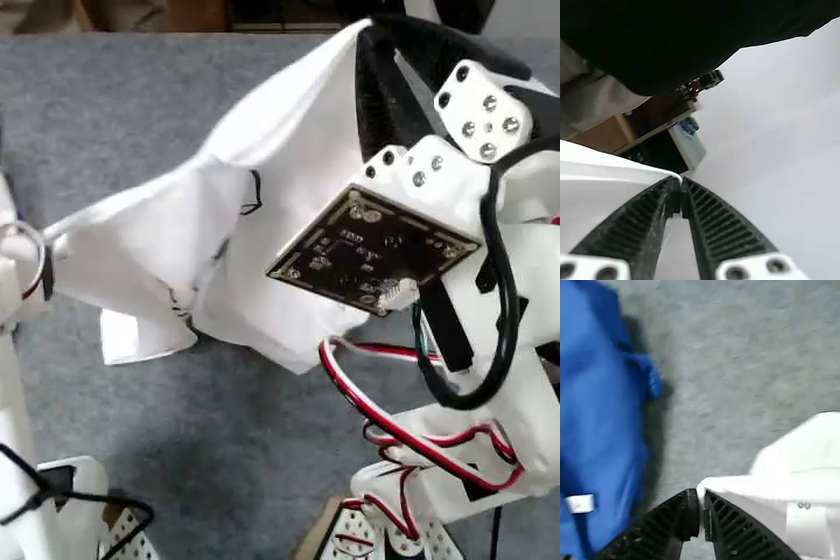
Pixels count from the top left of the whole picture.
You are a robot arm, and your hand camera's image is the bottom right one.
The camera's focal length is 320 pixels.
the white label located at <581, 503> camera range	10 in
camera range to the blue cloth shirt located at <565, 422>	10 in
